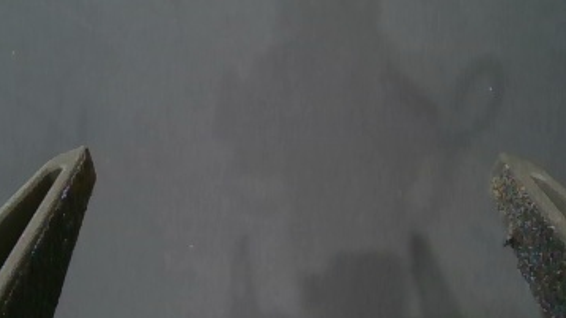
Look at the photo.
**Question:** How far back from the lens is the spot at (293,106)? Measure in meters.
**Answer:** About 0.324 meters.

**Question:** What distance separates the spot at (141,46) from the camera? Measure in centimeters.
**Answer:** About 34.2 centimeters.

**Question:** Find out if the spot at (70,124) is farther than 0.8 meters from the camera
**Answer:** No.

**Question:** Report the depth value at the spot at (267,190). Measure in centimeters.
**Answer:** About 31.9 centimeters.

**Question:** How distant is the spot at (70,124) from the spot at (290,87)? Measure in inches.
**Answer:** About 5.9 inches.

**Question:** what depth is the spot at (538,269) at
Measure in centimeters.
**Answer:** About 10.7 centimeters.

